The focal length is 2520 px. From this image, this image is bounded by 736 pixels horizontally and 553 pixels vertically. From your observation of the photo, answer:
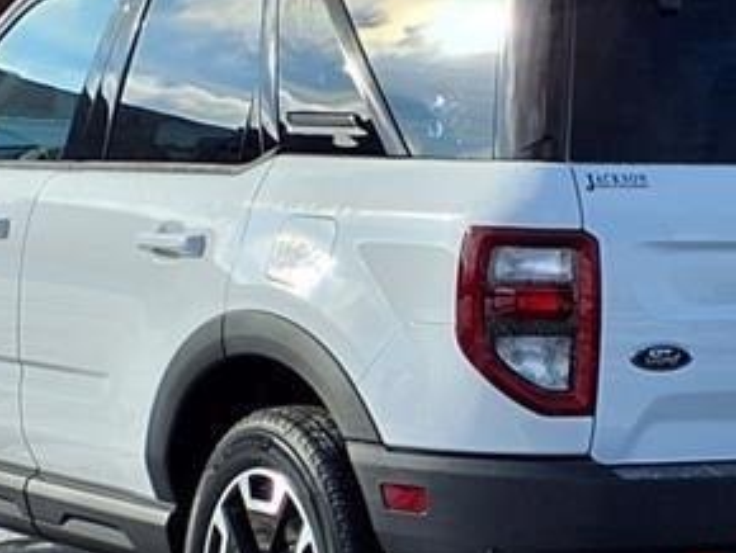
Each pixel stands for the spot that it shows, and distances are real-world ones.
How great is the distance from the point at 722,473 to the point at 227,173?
1.49 m

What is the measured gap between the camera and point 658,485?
5.11 m

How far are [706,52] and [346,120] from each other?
0.83 metres

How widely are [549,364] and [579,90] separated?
1.95ft

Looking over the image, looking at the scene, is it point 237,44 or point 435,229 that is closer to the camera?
point 435,229

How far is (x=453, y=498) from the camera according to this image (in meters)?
5.16

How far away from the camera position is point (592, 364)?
5.07 m

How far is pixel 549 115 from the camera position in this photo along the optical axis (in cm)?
520

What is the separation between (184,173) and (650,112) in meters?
1.36

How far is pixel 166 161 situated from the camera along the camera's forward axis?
20.7 ft

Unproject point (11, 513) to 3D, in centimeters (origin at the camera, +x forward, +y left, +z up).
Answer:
(682, 96, -64)

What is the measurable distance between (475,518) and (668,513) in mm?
393

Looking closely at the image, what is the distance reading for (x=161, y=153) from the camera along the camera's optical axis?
6331mm

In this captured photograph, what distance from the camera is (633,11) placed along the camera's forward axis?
5344 millimetres

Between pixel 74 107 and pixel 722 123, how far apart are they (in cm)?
208

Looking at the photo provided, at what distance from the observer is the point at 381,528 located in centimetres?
533

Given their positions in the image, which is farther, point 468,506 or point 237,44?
point 237,44

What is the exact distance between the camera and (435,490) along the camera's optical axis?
5185 millimetres

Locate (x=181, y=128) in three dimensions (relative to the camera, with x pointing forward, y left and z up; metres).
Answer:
(6.28, 0.46, 0.37)

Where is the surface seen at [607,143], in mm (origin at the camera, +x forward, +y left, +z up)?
(5213, -498, 277)
